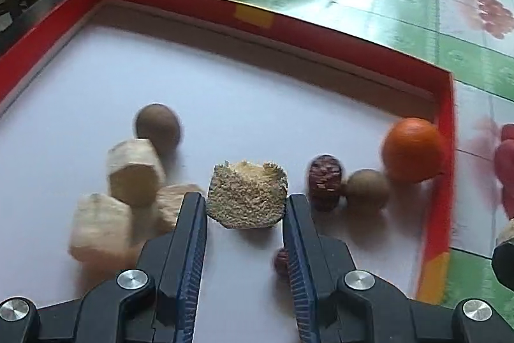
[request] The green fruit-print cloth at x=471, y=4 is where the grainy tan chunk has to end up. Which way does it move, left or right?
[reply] Right.
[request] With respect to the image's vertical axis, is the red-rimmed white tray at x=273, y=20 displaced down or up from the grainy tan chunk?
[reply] Up.
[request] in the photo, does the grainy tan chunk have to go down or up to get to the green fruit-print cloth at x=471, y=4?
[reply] Up.
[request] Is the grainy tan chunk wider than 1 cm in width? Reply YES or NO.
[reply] YES.
